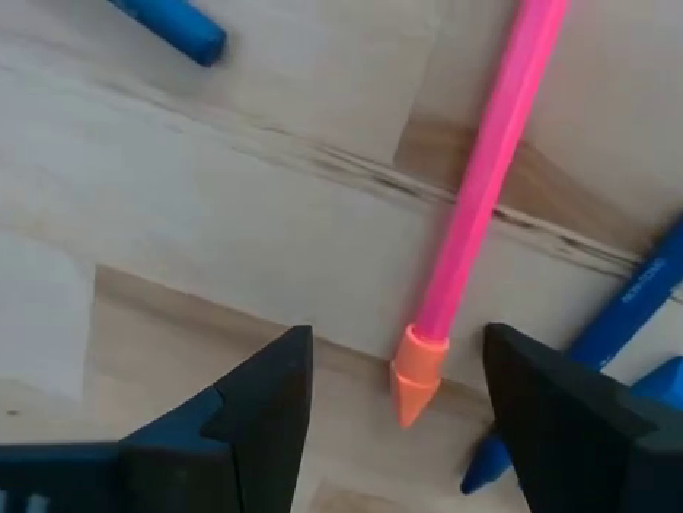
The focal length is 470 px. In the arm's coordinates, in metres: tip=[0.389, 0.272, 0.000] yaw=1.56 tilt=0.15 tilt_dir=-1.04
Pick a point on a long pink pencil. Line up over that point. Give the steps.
Long pink pencil: at (478, 212)
Going straight down, the gripper lands at: (407, 342)
Offset right in the image ≈ 0.013 m
Offset up in the image ≈ 0.033 m
Image right, in the arm's axes = (cos(yaw), sin(yaw)) = (cos(1.56), sin(1.56)) = (0.011, 1.000)
Image up, in the arm's axes = (-sin(yaw), cos(yaw)) = (-1.000, 0.011)
Move = offset right * image right + offset up * image up = 0.013 * (0.011, 1.000) + 0.033 * (-1.000, 0.011) = (-0.033, 0.013) m
Goal = tip + move = (0.389, 0.272) + (-0.033, 0.013) = (0.356, 0.285) m
Distance to move = sqrt((-0.033)^2 + 0.013^2) = 0.035 m
Lined up to begin with (within 0.02 m)? 0.035 >= 0.02, so no
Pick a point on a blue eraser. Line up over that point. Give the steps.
Blue eraser: at (679, 386)
Going straight down, the gripper lands at: (407, 342)
Offset right in the image ≈ 0.059 m
Offset up in the image ≈ -0.004 m
Image right, in the arm's axes = (cos(yaw), sin(yaw)) = (cos(1.56), sin(1.56)) = (0.011, 1.000)
Image up, in the arm's axes = (-sin(yaw), cos(yaw)) = (-1.000, 0.011)
Move = offset right * image right + offset up * image up = 0.059 * (0.011, 1.000) + (-0.004) * (-1.000, 0.011) = (0.005, 0.059) m
Goal = tip + move = (0.389, 0.272) + (0.005, 0.059) = (0.394, 0.331) m
Distance to move = sqrt(0.005^2 + 0.059^2) = 0.059 m
Lined up to begin with (within 0.02 m)? 0.059 >= 0.02, so no
